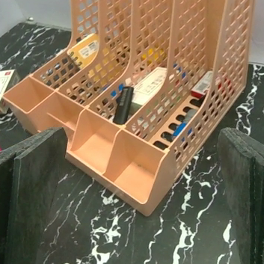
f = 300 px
The organizer at <155, 67> sits 448 mm from the gripper's fingertips.
